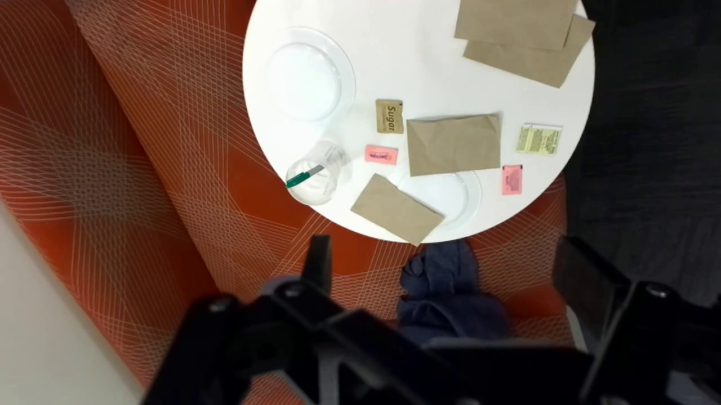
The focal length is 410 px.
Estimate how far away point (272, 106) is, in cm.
77.6
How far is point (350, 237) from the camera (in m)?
1.286
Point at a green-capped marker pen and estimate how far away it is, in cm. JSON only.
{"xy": [301, 176], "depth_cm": 71.9}
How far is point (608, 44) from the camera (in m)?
1.340
